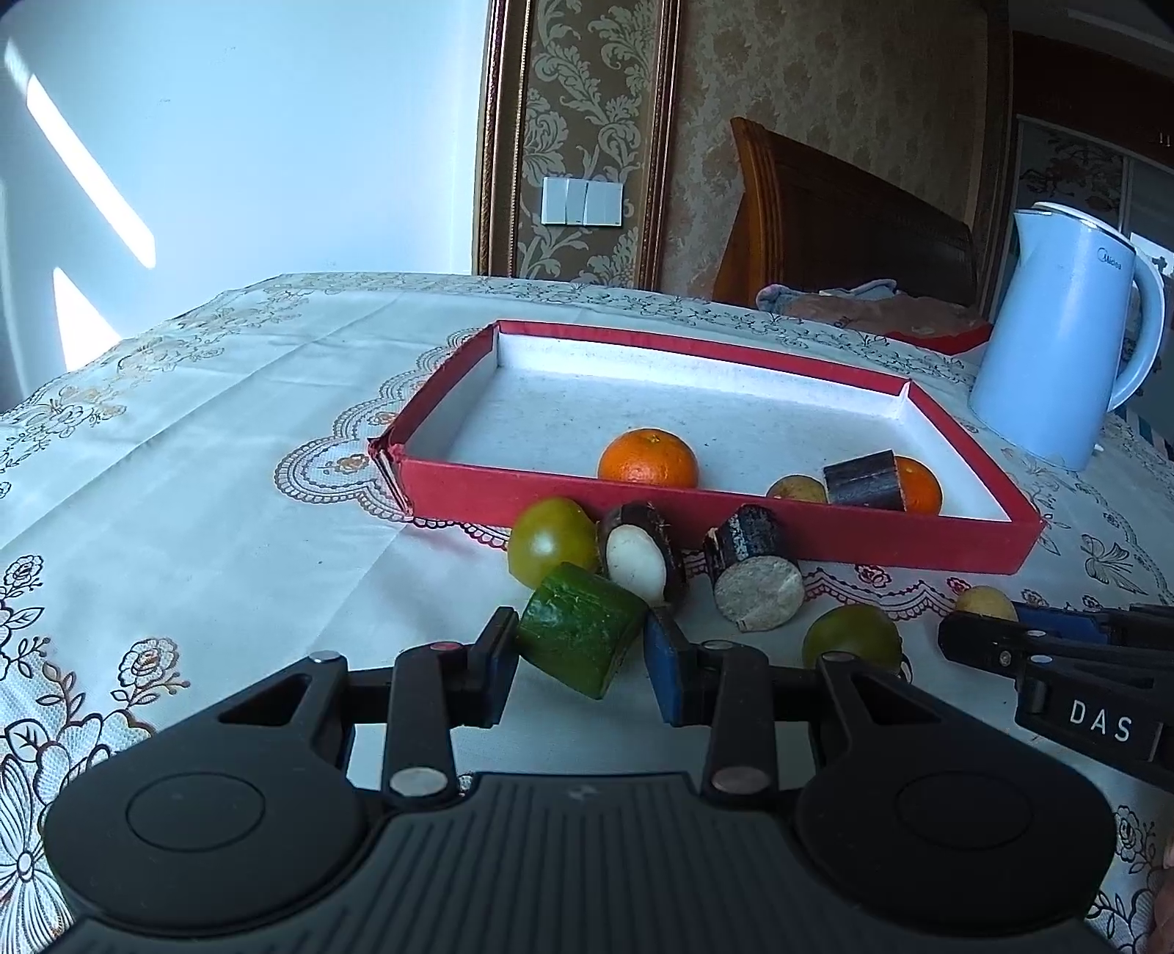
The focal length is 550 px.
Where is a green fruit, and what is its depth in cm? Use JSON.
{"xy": [551, 541], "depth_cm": 18.8}
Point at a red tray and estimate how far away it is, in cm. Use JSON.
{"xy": [704, 514], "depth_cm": 21.0}
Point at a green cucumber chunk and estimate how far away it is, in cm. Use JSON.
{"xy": [579, 627], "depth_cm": 13.4}
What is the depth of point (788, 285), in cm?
121.3
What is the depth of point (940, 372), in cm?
53.8
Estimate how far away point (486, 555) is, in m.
0.21
